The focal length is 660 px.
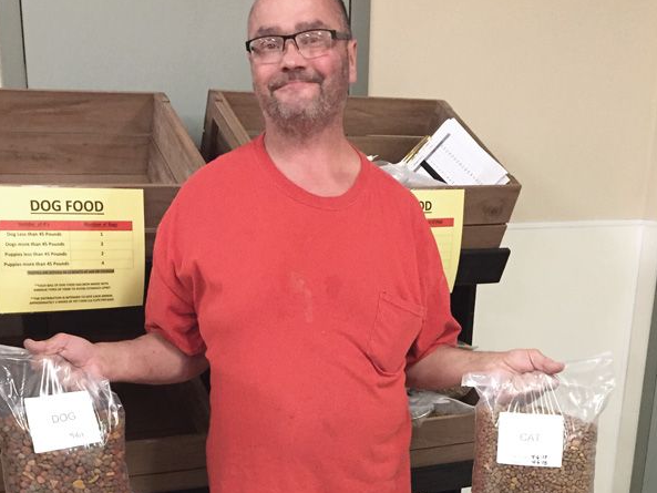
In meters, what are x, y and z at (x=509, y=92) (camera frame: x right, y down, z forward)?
(0.51, -0.44, 1.89)

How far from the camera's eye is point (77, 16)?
1.51 m

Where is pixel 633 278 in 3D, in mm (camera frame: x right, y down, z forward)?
(971, 103, 2116)

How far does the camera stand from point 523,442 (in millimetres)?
1079

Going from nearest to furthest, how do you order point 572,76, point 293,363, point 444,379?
point 293,363 < point 444,379 < point 572,76

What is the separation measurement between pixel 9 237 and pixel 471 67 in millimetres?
1302

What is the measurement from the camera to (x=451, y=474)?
51.8 inches

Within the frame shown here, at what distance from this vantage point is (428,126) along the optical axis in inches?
62.0

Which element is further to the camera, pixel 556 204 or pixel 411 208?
pixel 556 204

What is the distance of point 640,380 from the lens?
2163mm

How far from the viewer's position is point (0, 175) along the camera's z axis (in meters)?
1.34

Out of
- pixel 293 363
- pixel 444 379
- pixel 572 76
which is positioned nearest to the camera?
pixel 293 363

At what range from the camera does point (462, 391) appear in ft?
4.66

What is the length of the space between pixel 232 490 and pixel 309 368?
0.24 meters

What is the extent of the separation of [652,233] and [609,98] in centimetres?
44

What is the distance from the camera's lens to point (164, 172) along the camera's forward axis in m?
1.34

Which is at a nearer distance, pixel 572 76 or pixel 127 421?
pixel 127 421

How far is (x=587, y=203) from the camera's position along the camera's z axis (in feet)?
6.68

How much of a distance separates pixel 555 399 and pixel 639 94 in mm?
1264

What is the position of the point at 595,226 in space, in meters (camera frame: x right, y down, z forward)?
(0.82, -0.06, 2.04)

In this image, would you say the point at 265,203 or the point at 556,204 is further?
the point at 556,204

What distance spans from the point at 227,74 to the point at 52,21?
0.41 meters

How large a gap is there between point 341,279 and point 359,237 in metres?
0.08
